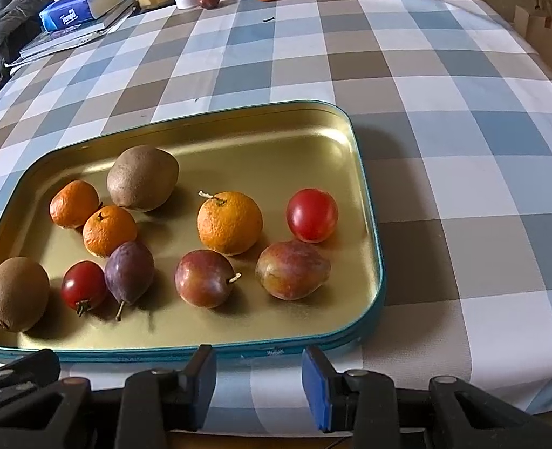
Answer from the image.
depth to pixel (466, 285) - 23.6 cm.
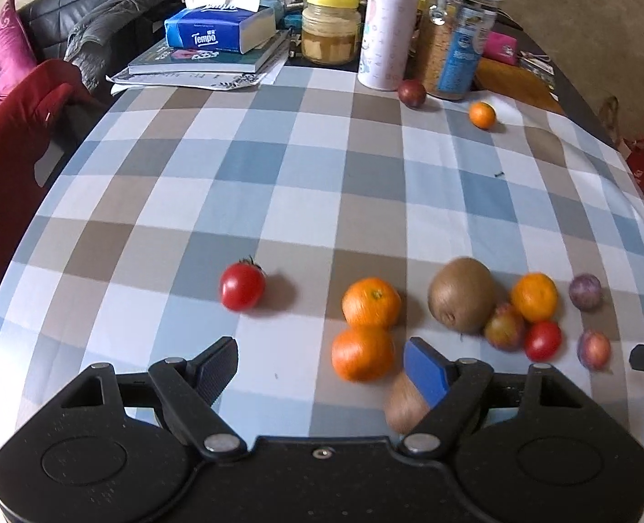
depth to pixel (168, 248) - 28.5 cm.
